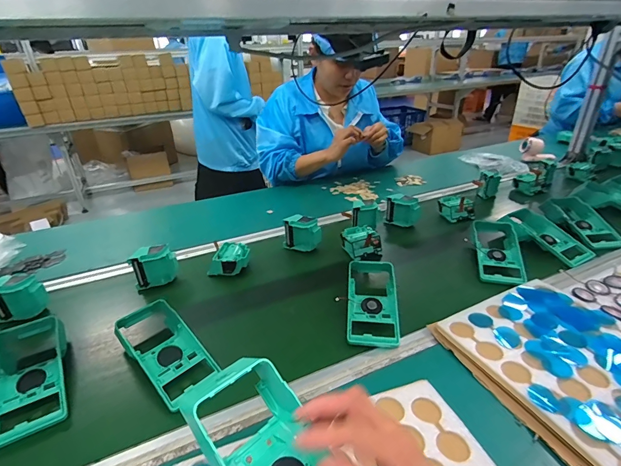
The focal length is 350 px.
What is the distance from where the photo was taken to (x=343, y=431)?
26.8cm

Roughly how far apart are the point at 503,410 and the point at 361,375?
0.183 metres

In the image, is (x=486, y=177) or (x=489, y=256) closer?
(x=489, y=256)

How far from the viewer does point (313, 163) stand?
1.164m

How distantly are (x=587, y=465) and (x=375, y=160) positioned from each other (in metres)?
1.101

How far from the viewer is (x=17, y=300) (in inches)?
24.12

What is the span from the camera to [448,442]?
1.332ft

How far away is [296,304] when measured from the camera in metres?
0.623

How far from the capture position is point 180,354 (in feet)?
1.709

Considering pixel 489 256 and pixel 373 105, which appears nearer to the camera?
pixel 489 256

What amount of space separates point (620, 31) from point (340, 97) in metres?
1.011

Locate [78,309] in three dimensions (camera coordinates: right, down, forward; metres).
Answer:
(-0.457, 0.149, 0.677)

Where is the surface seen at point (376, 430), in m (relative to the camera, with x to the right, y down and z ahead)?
(0.050, 0.151, 0.271)

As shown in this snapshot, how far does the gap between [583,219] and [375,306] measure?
695 millimetres

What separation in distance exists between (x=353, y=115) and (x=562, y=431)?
106.3cm

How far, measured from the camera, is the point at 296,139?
48.90 inches

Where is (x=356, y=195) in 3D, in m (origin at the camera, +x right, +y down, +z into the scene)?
(0.146, -0.123, 1.131)

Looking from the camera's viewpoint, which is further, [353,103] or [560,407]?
[353,103]

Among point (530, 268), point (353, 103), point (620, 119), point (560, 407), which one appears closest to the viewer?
point (560, 407)

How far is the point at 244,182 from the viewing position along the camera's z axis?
1.755m

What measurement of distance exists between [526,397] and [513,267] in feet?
1.132

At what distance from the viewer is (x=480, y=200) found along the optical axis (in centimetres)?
113.6

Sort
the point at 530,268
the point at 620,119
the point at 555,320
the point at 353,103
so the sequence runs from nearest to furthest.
the point at 555,320 → the point at 530,268 → the point at 353,103 → the point at 620,119
